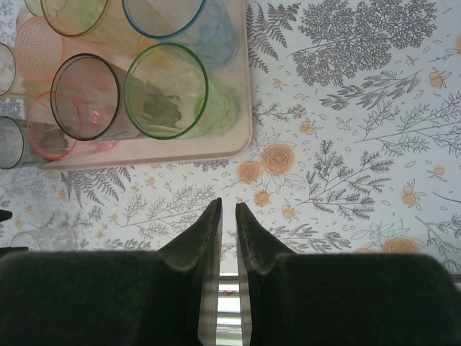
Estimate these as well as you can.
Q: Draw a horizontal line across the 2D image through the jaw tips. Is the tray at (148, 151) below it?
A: No.
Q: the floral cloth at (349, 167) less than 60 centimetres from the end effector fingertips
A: Yes.
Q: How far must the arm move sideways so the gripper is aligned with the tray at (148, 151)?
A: 12.1 centimetres to the left.
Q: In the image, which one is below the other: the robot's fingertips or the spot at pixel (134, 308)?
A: The spot at pixel (134, 308).
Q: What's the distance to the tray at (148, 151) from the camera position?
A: 41.2 centimetres.
